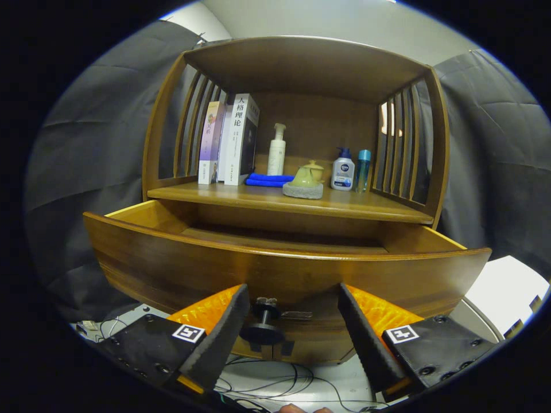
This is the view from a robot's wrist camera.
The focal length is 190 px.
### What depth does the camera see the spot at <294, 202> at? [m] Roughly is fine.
0.28

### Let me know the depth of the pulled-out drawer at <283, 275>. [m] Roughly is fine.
0.13

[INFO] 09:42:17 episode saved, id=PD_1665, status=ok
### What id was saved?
PD_1665

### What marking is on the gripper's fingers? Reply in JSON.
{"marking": "square black-and-white fiducial tags"}

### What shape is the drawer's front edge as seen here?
It looks like a long, gently curved strip.

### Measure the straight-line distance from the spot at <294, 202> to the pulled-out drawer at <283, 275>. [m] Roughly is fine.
0.17

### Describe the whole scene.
A wooden cabinet with an open shelf holds books, bottles and a few small items, and a drawer below is pulled out. Two gripper fingers with orange inner surfaces reach in from the bottom. Dark grey fabric hangs on both sides, and cables lie on the floor below.

